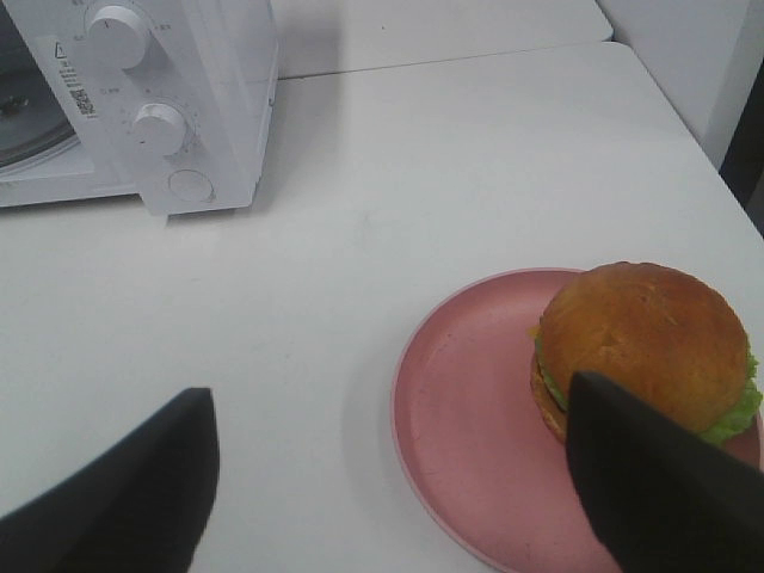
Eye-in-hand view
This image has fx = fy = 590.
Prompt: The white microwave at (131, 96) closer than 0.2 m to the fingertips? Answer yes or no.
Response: No.

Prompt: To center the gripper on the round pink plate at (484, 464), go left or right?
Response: right

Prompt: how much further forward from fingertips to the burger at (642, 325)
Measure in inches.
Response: 6.6

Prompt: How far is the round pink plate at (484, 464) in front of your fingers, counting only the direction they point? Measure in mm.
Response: 193

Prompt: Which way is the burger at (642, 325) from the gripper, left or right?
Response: right

